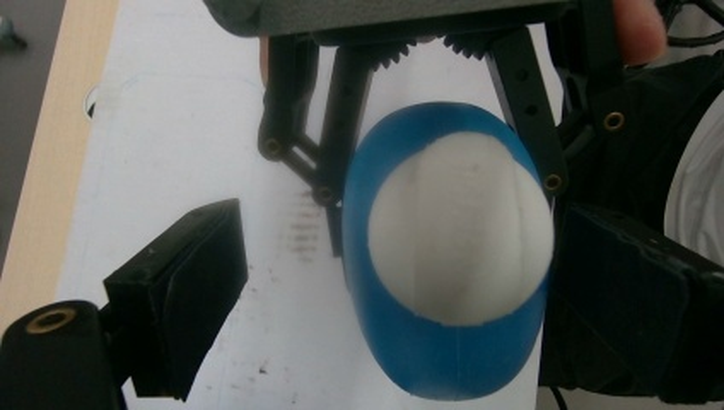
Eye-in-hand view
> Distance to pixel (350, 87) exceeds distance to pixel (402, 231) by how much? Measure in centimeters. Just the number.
3.6
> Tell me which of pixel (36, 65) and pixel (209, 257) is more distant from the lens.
pixel (36, 65)
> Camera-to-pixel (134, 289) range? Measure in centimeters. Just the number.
6.4
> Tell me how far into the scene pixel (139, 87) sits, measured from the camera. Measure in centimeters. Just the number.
41.8
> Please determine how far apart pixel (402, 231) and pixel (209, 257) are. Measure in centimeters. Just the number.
4.4
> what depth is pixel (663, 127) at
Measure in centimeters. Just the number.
42.3
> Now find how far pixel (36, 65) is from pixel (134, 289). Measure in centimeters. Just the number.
163.0
